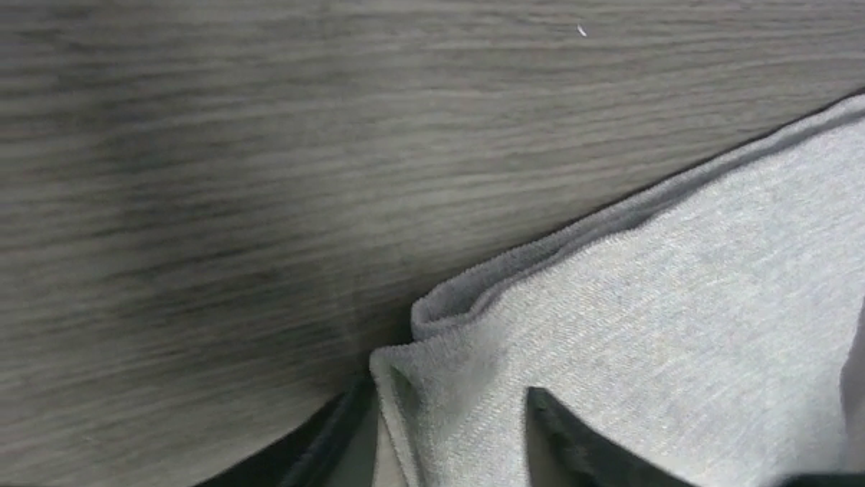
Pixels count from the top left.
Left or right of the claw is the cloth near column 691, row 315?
right
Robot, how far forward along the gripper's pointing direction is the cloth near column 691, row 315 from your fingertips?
about 61 millimeters
